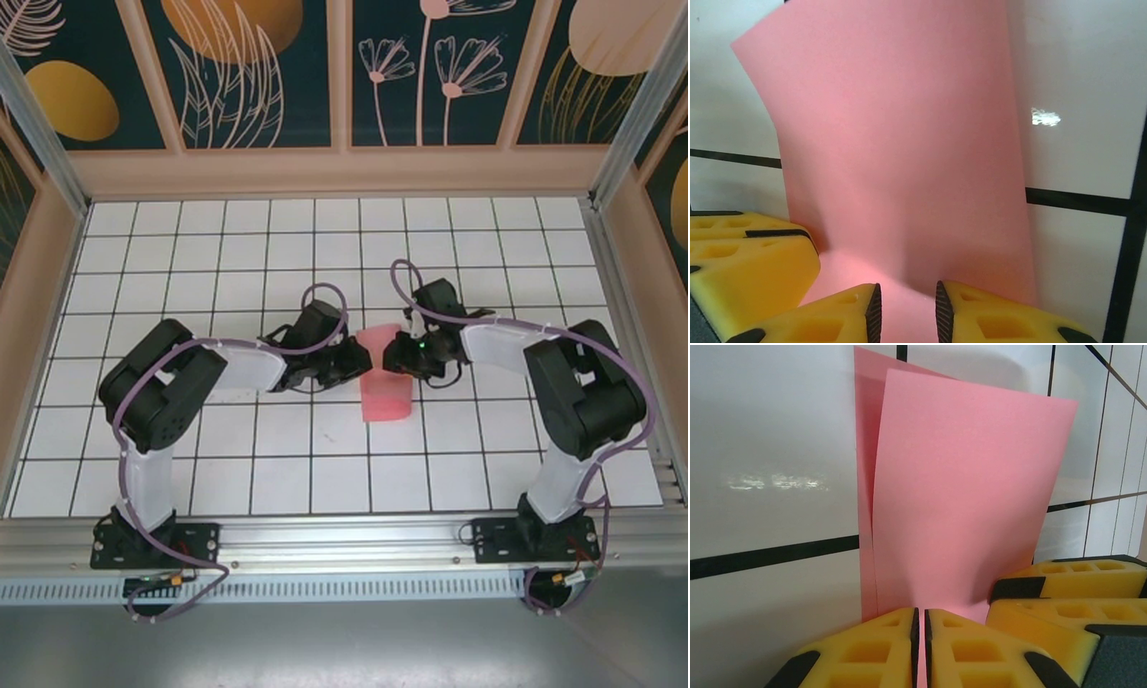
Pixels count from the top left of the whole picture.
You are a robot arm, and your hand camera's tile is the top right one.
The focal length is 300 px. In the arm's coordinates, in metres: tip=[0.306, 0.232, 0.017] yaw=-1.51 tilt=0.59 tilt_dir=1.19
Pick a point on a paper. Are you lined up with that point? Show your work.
Paper: at (903, 153)
Where the gripper would land: (916, 290)
Offset right in the picture ≈ -0.002 m
Offset up in the picture ≈ 0.044 m
Picture right, in the arm's axes = (cos(yaw), sin(yaw)) = (cos(-1.51), sin(-1.51)) = (0.061, -0.998)
Picture up, in the arm's axes = (-sin(yaw), cos(yaw)) = (0.998, 0.061)
Move = offset right * picture right + offset up * picture up = -0.002 * (0.061, -0.998) + 0.044 * (0.998, 0.061) = (0.044, 0.005) m
Target = tip + move = (0.306, 0.232) + (0.044, 0.005) = (0.350, 0.237) m
Distance to move = sqrt(0.044^2 + 0.005^2) = 0.044 m
Lined up (within 0.02 m)? 0.044 >= 0.02, so no
